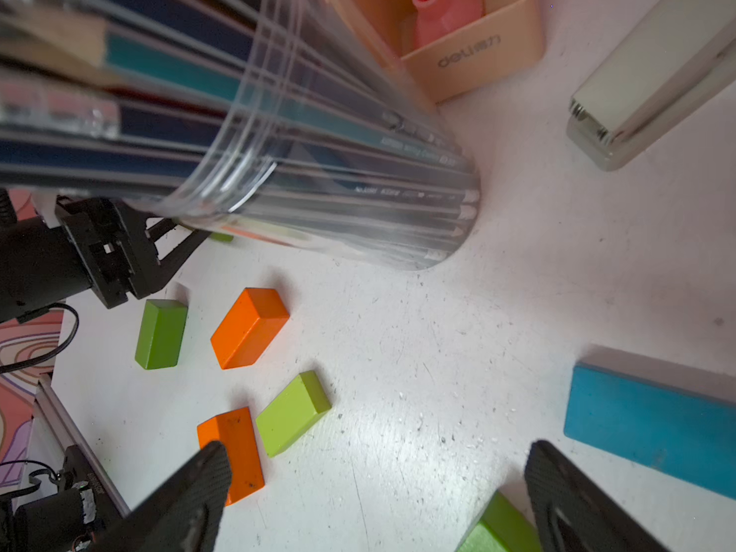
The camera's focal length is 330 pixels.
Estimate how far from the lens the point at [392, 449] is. about 21cm
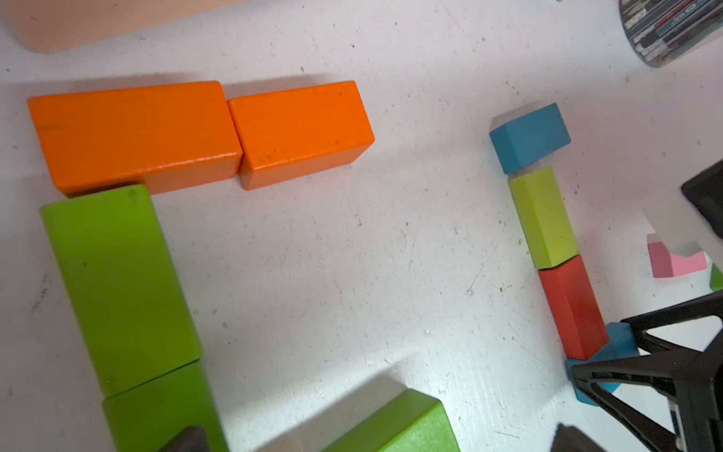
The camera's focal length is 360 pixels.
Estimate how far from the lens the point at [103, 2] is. about 13cm
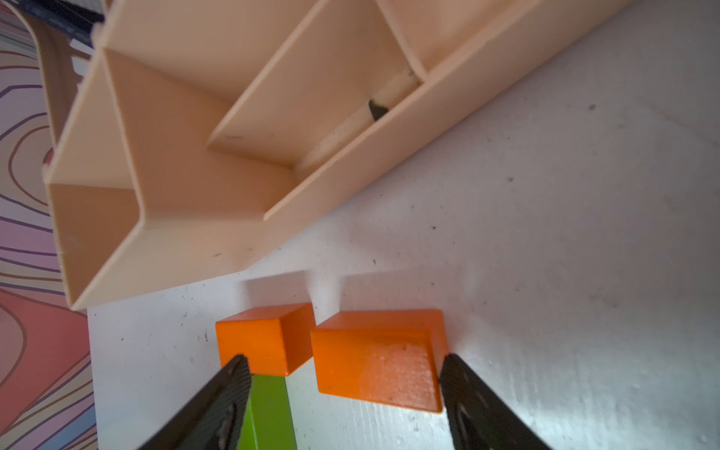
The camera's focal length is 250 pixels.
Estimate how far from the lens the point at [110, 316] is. about 33cm
